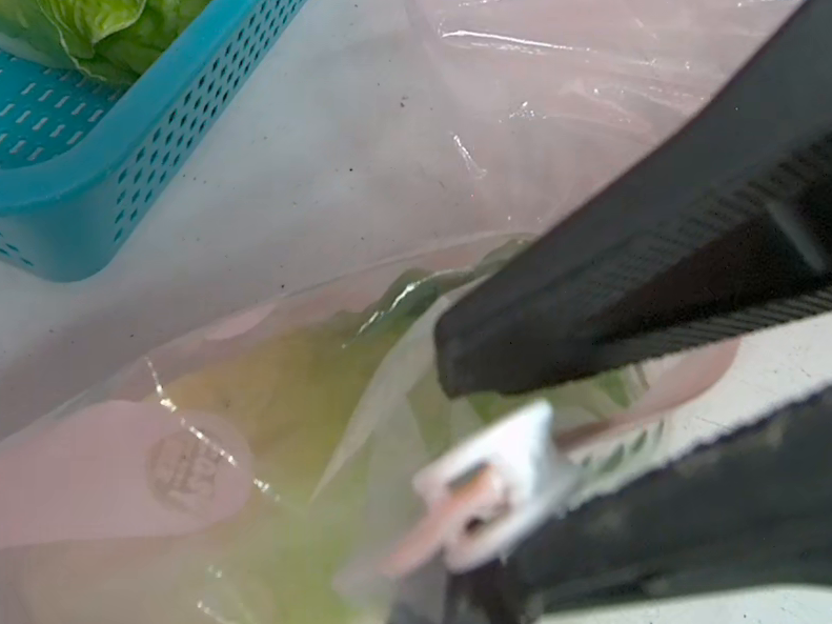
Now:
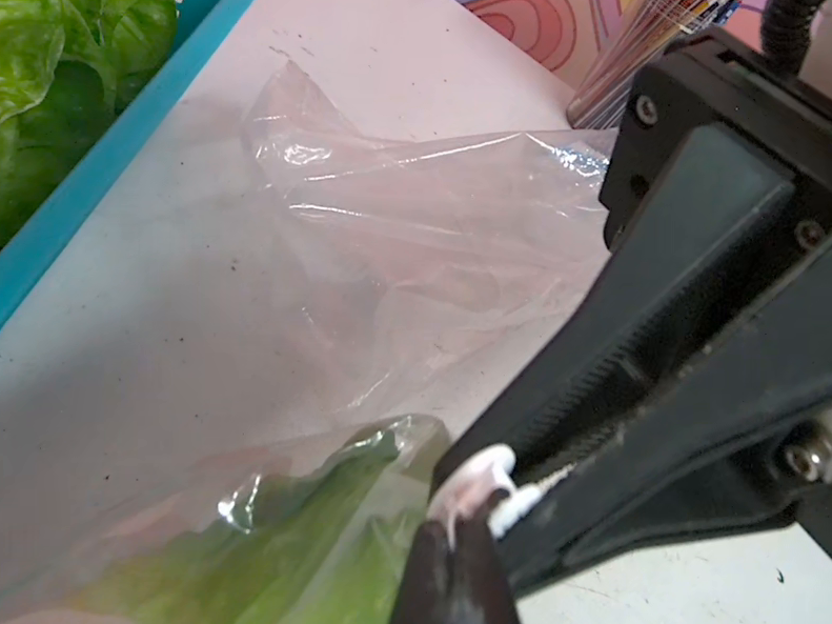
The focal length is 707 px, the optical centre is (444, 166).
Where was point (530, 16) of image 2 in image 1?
out of view
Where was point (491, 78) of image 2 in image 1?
out of view
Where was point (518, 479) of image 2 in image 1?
moved
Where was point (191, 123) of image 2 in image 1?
out of view
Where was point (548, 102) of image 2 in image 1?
out of view
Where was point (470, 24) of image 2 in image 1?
out of view
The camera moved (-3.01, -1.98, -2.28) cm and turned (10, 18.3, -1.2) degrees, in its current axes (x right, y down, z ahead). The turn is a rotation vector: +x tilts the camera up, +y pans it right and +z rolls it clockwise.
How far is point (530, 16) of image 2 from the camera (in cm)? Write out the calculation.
Same point in image 1: out of view, so can't triangulate
Estimated depth ≈ 84.9 cm
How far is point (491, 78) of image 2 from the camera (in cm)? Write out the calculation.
Same point in image 1: out of view, so can't triangulate
Estimated depth ≈ 70.5 cm
